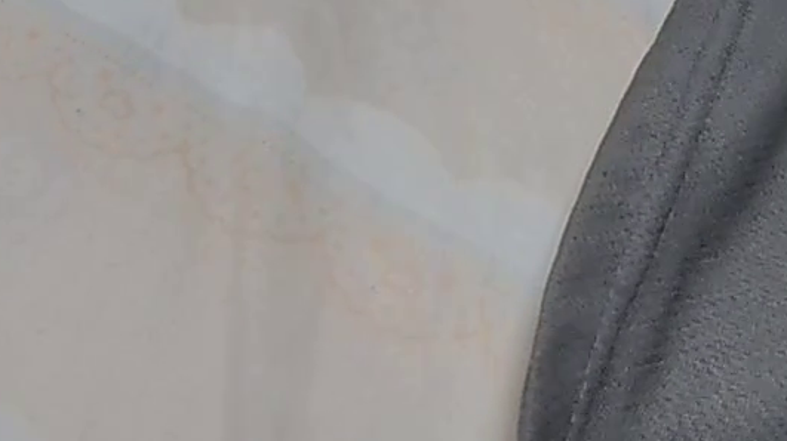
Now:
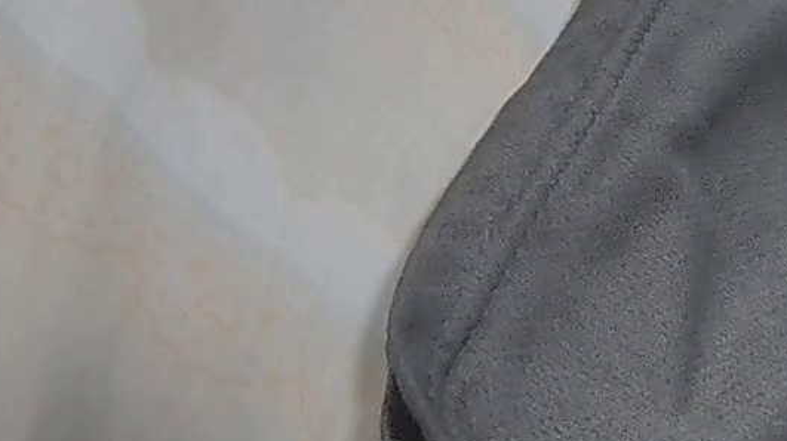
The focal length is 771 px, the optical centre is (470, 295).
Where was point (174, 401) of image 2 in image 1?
[372, 360]
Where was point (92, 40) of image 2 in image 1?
[261, 82]
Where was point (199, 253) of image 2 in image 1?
[378, 235]
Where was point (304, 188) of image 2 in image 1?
[463, 171]
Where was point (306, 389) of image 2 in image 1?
[490, 339]
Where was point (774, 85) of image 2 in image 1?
out of view
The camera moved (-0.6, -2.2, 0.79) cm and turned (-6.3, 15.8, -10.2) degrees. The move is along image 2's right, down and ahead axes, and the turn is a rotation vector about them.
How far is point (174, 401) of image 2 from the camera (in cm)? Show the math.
Same point in image 1: (372, 360)
Lens distortion: too large to triangulate
Estimated depth ≈ 9.8 cm
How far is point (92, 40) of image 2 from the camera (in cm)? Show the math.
Same point in image 1: (261, 82)
Lens distortion: too large to triangulate
Estimated depth ≈ 10.2 cm
